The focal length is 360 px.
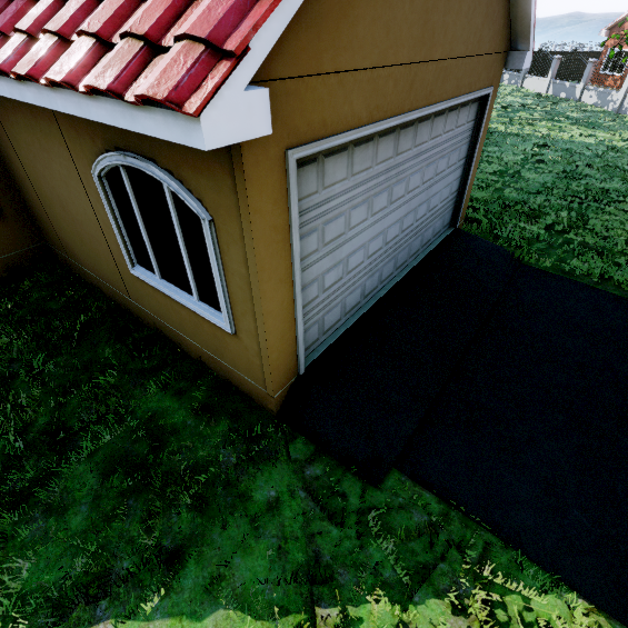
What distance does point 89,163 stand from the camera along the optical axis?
13.2 feet

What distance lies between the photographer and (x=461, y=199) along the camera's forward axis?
701 cm

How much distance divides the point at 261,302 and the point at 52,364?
3718 millimetres

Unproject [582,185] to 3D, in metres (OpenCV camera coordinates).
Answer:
(8.13, -3.90, 10.33)

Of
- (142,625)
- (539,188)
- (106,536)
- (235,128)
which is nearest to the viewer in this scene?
(235,128)

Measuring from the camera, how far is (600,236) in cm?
768

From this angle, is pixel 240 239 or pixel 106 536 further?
pixel 106 536

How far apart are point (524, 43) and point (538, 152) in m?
9.05

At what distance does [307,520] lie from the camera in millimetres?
3449

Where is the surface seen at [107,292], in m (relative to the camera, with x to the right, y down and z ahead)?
(-3.47, -0.36, 6.14)

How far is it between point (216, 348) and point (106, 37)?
120 inches

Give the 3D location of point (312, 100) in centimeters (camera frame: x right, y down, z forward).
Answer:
(0, -166, 273)

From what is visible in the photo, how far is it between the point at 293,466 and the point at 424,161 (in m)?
4.43

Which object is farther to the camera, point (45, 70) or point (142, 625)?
point (142, 625)

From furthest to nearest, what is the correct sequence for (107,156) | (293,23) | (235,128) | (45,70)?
1. (107,156)
2. (45,70)
3. (293,23)
4. (235,128)

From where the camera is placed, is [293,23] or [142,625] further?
[142,625]

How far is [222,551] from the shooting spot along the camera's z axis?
3.25 metres

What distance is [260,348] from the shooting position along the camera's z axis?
3693mm

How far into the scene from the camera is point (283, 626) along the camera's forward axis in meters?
2.85

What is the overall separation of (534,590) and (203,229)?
4.21 m

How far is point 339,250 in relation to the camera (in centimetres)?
416

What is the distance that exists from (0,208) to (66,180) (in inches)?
106

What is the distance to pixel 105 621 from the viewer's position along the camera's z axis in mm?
2910
